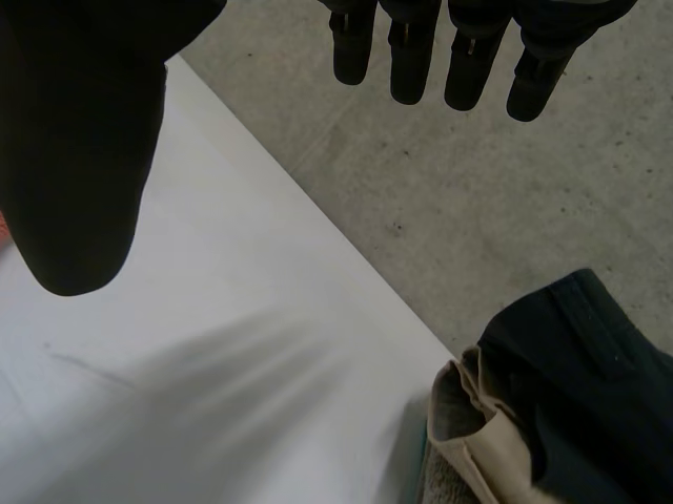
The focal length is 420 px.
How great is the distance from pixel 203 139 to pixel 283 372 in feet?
1.236

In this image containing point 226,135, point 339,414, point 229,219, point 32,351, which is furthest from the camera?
point 226,135

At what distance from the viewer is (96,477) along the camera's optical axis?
0.607 ft

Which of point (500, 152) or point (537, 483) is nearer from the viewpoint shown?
point (537, 483)

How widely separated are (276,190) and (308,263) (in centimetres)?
16.3

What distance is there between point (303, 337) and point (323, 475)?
0.128 m

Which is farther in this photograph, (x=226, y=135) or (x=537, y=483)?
(x=226, y=135)

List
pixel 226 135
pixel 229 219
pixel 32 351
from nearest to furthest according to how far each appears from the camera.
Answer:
pixel 32 351, pixel 229 219, pixel 226 135

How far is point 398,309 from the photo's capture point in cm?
62.4

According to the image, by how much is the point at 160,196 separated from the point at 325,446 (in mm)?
260

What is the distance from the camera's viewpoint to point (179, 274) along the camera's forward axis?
1.059ft

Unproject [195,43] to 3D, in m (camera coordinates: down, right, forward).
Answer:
(-0.398, -0.267, 0.798)

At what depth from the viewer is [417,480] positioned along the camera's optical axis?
34.2 cm

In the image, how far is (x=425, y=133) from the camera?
25.20 inches

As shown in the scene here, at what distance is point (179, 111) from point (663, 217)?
0.663 metres

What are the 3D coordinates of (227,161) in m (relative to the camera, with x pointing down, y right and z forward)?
(-0.121, -0.146, 0.574)

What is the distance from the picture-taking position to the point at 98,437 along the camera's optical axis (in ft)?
0.647

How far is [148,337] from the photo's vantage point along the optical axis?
260 mm

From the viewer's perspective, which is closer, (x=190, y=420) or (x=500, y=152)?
(x=190, y=420)

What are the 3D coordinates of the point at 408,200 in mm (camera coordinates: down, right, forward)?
(-77, 120, 658)

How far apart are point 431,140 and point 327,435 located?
47.7cm

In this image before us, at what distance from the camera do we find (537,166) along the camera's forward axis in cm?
58.1

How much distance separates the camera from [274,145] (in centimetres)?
74.7
